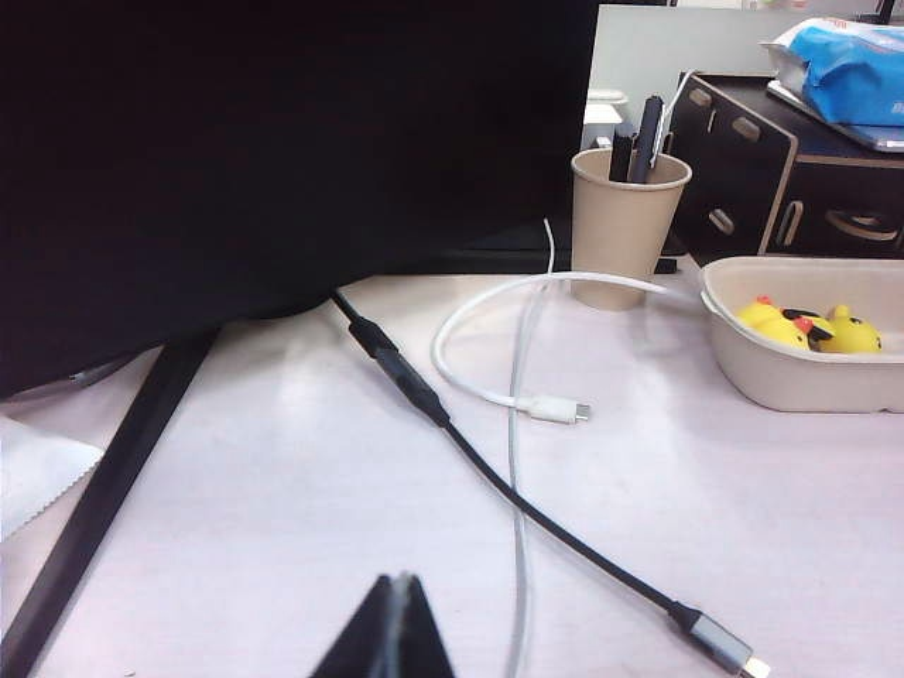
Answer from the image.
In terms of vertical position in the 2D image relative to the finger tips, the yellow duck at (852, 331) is further up.
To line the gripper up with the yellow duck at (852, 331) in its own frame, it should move 0.23 metres to the right and 0.10 metres down.
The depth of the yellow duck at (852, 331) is 0.37 metres.
